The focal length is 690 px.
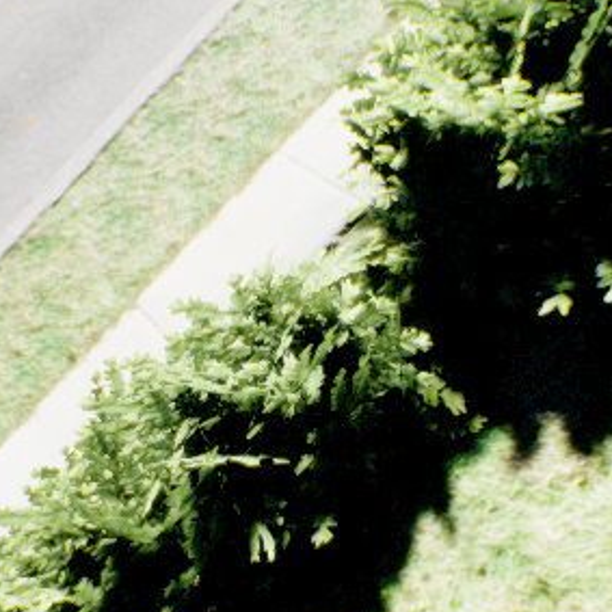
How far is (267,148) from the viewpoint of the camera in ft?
20.1

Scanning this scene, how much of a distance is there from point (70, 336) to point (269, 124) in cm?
254

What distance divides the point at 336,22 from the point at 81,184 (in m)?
2.87

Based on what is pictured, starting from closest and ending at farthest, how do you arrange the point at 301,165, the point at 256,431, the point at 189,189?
the point at 256,431 < the point at 301,165 < the point at 189,189

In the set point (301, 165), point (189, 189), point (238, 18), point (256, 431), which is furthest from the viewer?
point (238, 18)

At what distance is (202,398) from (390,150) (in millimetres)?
1820

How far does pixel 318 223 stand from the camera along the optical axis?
5442mm

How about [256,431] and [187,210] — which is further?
[187,210]

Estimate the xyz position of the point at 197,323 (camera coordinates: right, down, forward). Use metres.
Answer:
(-0.71, 0.13, 4.49)

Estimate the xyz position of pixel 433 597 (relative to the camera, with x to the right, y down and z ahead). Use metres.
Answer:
(0.72, 1.67, 3.78)

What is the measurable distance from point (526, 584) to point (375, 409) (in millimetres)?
1246

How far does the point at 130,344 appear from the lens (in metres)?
5.65

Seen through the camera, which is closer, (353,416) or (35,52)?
(353,416)

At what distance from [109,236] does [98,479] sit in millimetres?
2824

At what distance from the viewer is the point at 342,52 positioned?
6.30m

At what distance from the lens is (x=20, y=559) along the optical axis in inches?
158

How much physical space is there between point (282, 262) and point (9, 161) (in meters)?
4.41

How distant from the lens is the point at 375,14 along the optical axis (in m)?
6.36

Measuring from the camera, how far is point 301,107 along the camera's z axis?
243 inches

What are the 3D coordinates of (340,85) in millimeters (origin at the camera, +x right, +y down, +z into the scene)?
(208, -1399, 4750)

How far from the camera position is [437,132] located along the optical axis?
390 centimetres

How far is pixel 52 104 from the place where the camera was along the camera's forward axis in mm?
8254

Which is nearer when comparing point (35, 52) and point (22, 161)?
point (22, 161)
